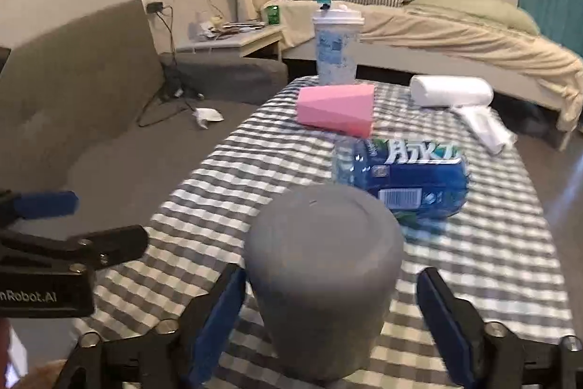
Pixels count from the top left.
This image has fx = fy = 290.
For a narrow frame that holds only half the photo, right or left, which half should go in so the white cloth near column 428, row 90 is included?

right

Would the white cloth near column 428, row 90 get closer to the centre if the camera's view shifted right?

yes

